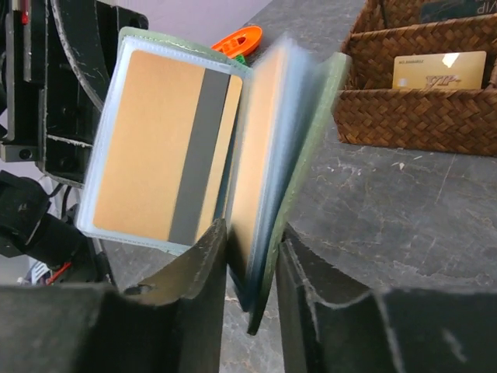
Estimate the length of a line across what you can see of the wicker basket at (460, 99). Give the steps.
Actual size ≈ 12.4 cm
Opposite edges: (460, 19), (460, 152)
Apparent size = 152 - 19 = 133 px
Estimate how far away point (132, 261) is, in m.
0.44
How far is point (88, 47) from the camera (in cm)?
17.2
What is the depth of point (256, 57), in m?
0.60
